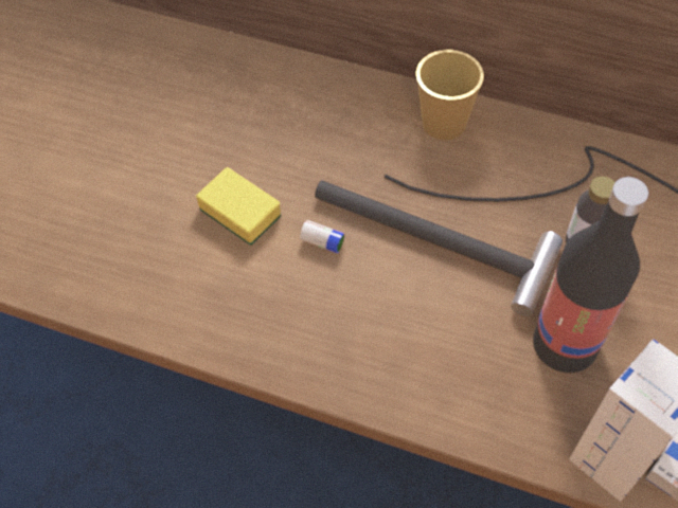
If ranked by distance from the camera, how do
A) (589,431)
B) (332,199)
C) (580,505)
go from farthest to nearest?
1. (332,199)
2. (580,505)
3. (589,431)

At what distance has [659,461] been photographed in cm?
94.2

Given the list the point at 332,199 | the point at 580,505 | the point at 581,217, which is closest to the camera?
the point at 580,505

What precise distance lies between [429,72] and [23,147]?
55.7 cm

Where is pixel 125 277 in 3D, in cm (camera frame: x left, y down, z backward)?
(26.3, 2.9, -111.0)

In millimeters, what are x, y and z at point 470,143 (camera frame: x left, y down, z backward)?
(-177, -149, -1210)

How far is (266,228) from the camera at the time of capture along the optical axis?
3.732ft

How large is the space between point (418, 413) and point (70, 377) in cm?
117.5

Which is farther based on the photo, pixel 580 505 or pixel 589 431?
pixel 580 505

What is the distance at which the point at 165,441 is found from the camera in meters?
1.88

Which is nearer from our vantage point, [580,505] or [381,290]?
[580,505]

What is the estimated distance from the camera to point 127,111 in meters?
1.25

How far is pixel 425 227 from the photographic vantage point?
3.640 ft

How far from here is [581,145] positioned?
1204 mm

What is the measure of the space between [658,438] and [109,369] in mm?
1408

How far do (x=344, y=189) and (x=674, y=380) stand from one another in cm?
48.4

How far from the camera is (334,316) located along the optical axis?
107.4 centimetres

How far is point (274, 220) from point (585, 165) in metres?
0.41

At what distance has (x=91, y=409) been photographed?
1.92m

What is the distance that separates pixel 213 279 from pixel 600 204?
468mm

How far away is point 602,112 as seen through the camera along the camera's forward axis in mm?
1407

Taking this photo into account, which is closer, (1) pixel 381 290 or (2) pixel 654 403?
(2) pixel 654 403

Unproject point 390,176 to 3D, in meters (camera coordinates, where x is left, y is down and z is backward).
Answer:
(-0.067, -0.102, -1.179)
